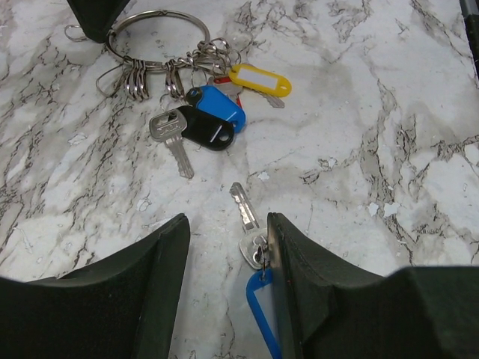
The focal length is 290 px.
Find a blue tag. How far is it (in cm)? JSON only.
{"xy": [206, 99], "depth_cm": 20.0}
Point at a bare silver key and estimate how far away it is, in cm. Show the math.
Location: (255, 237)
Opposite edges: (245, 192), (258, 269)
Size in the image = √((258 - 245)² + (269 - 192)²) = 78 px
True size ≈ 4.5 cm
Distance = focal length · true size / size in the image = 290 · 4.5 / 78 = 16.7 cm
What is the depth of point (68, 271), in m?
0.147
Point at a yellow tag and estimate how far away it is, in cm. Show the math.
Location: (245, 75)
Opposite edges: (230, 70), (291, 89)
Size in the image = √((291 - 230)² + (89 - 70)²) = 64 px
True size ≈ 4.8 cm
Distance = focal length · true size / size in the image = 290 · 4.8 / 64 = 21.8 cm
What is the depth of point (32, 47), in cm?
23.4
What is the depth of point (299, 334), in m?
0.078
